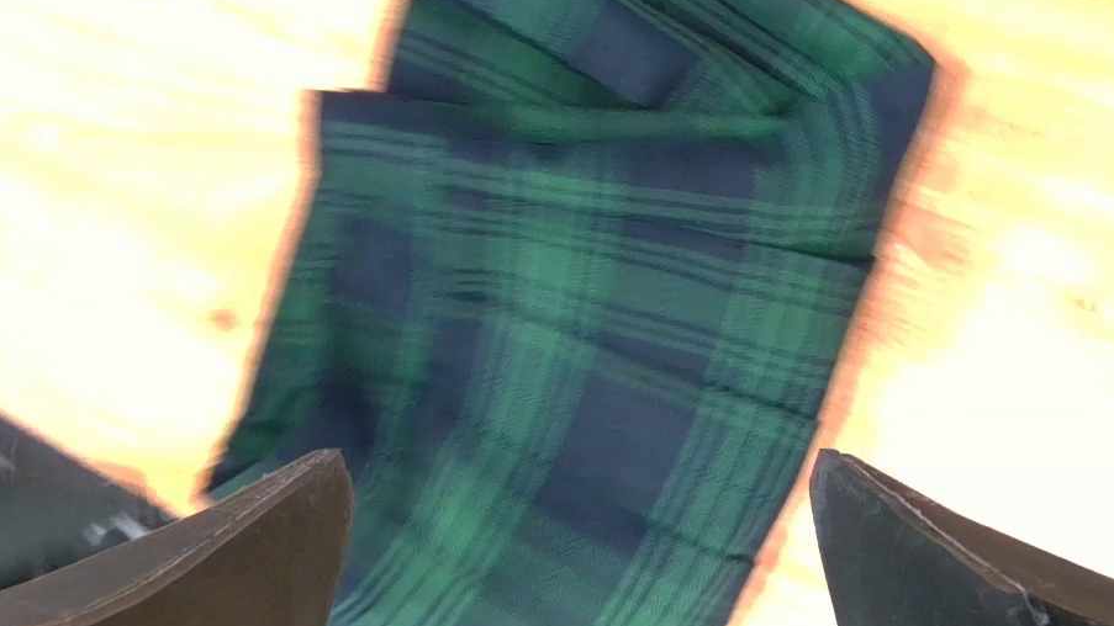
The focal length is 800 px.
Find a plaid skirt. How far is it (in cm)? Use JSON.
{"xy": [582, 263], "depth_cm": 30.8}
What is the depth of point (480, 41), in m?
0.32
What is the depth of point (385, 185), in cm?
33.4
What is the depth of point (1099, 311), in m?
0.27
